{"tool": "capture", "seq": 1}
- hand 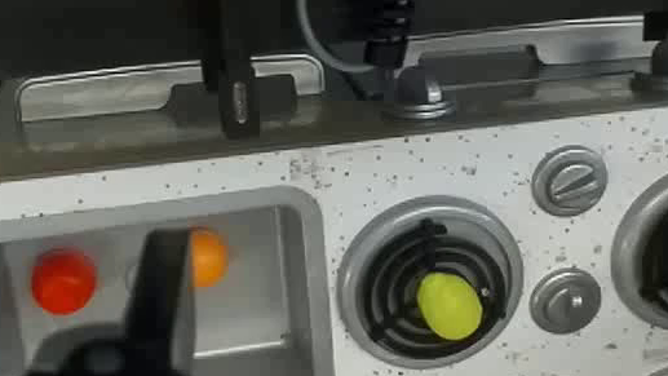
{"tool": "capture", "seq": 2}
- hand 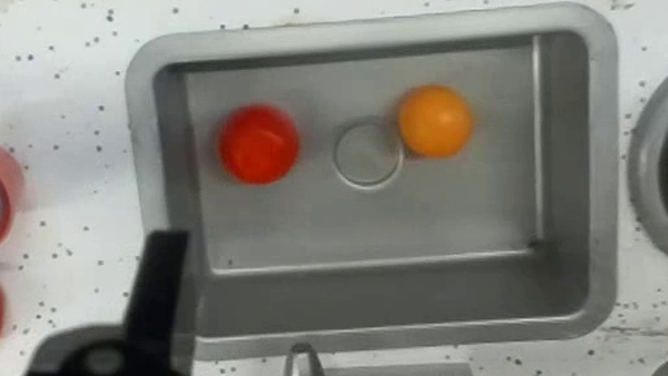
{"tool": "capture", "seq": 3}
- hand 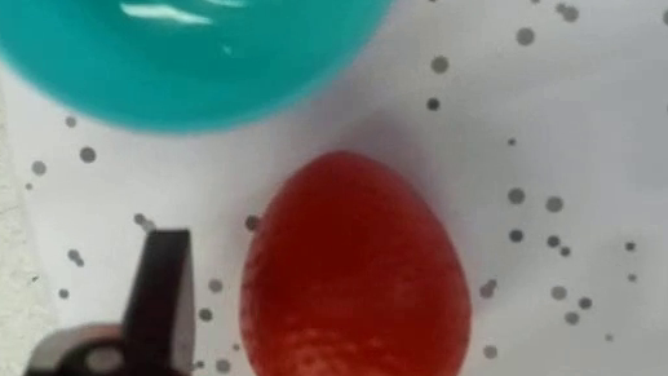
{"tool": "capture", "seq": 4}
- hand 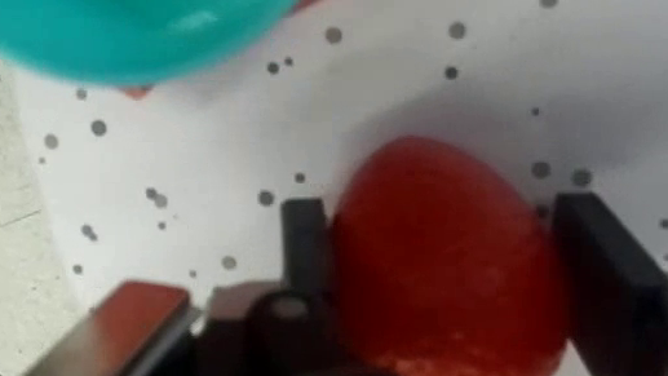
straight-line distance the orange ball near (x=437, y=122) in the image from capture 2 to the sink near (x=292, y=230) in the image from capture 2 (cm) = 11.4
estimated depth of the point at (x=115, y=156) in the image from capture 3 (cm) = 18.8
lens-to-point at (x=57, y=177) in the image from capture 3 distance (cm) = 19.1
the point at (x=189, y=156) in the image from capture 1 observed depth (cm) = 63.7
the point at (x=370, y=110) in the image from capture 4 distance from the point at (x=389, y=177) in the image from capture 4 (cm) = 1.9
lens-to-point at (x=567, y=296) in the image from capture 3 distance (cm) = 19.0
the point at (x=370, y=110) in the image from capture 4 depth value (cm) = 17.6
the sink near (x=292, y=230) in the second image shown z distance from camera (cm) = 57.9
